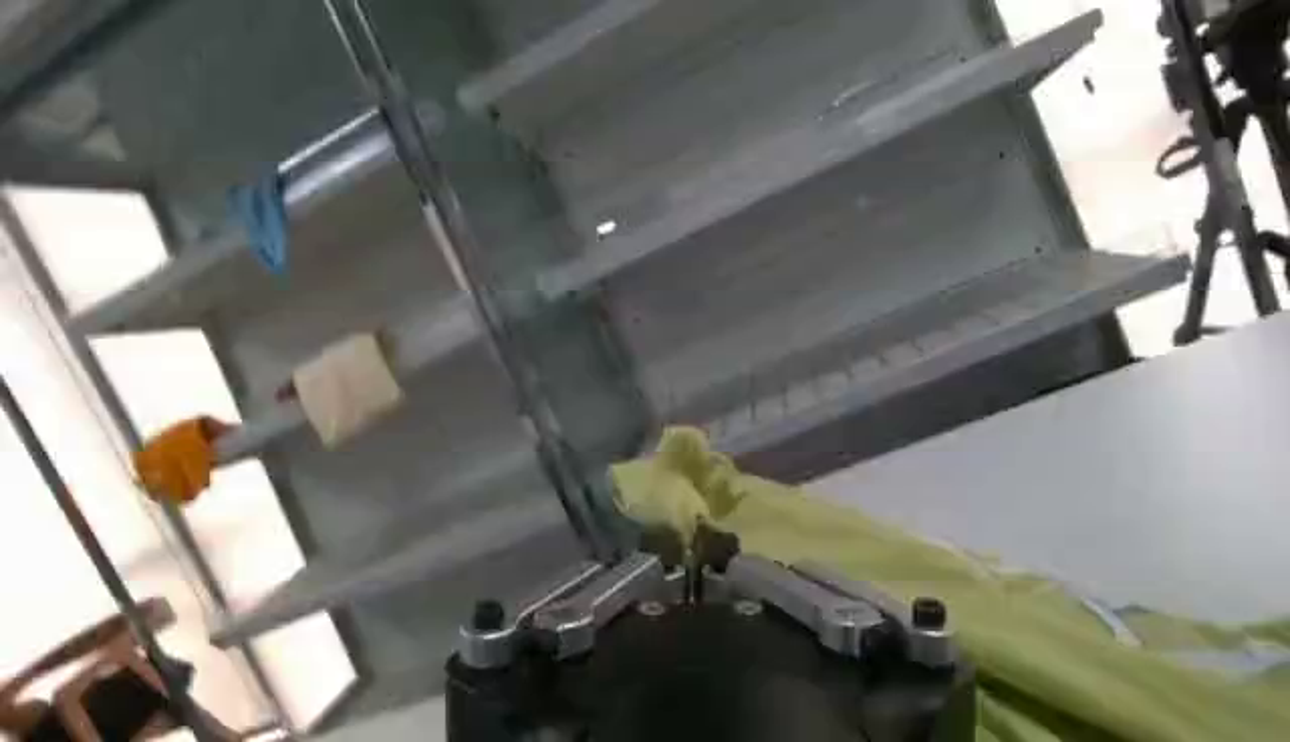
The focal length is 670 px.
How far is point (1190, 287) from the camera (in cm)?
124.3
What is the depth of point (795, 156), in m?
1.003
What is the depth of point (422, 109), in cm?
99.9
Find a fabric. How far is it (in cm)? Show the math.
Location: (347, 386)
Endpoints: (328, 349), (367, 427)
Span in the image = √((367 − 328)² + (427 − 349)²) = 87 px
True span ≈ 15.5 cm
Distance from the camera = focal length × true span / span in the image = 670 × 15.5 / 87 = 119.4 cm
